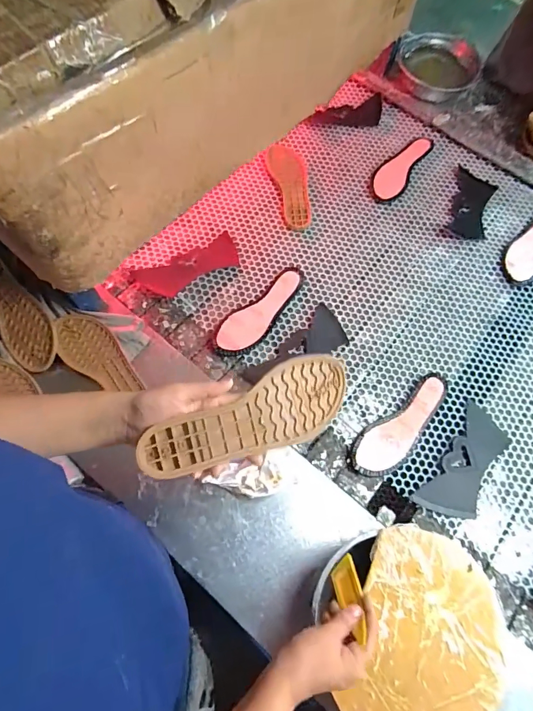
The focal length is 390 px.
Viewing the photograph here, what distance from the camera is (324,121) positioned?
38.62 inches

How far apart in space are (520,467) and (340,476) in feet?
1.044

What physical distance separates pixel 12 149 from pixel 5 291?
0.328m

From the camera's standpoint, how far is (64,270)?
55.8cm

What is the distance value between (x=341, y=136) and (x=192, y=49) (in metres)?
0.583

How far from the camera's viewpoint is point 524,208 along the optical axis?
34.92 inches

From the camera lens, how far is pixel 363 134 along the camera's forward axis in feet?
3.158

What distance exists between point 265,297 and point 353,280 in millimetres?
190

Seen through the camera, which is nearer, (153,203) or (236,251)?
(153,203)

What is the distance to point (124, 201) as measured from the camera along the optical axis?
1.833ft

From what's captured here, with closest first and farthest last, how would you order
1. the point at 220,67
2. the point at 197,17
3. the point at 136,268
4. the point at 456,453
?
the point at 197,17 → the point at 220,67 → the point at 456,453 → the point at 136,268

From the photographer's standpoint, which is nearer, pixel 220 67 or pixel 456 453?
pixel 220 67

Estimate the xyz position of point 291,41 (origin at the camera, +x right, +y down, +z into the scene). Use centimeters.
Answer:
(3.8, -48.9, 61.2)

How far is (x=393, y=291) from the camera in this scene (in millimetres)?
803

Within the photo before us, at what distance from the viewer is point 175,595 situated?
1.285ft

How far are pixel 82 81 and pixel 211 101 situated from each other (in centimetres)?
18.9

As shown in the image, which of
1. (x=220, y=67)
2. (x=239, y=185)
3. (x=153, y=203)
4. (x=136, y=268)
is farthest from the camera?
(x=239, y=185)

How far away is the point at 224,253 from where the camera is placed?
2.631ft

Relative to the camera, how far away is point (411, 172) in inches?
35.97

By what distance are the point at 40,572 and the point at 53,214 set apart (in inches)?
15.98

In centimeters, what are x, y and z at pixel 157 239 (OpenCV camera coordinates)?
(-22.2, -23.8, 80.4)

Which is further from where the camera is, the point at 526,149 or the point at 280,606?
the point at 526,149

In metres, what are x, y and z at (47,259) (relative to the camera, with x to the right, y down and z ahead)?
(-0.295, -0.129, 0.529)
